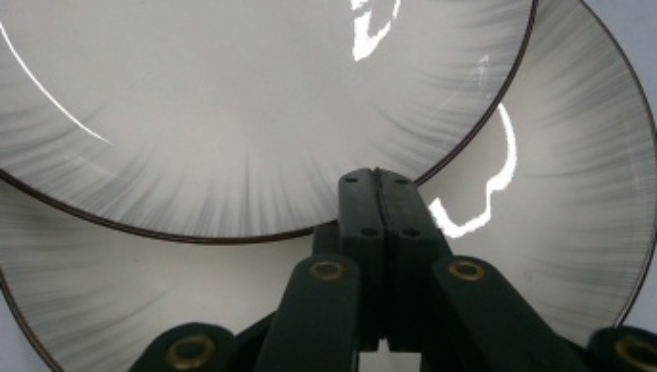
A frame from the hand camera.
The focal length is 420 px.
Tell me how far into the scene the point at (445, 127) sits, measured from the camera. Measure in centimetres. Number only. 14.4
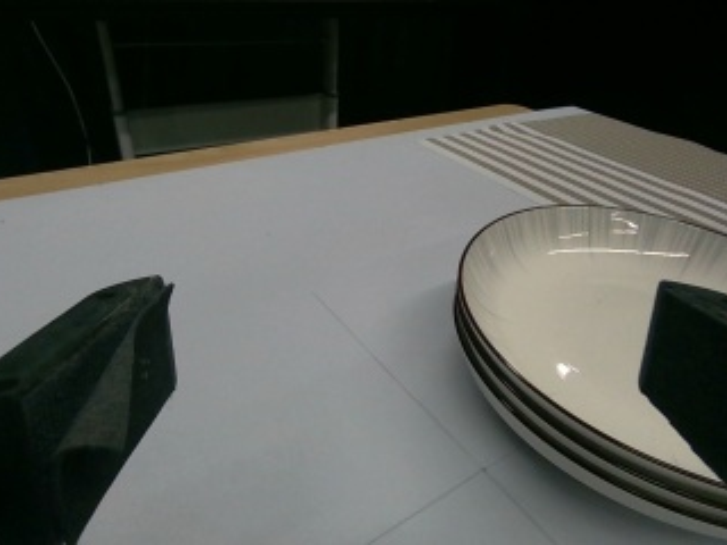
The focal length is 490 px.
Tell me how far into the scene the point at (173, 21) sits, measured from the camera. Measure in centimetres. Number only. 146.2
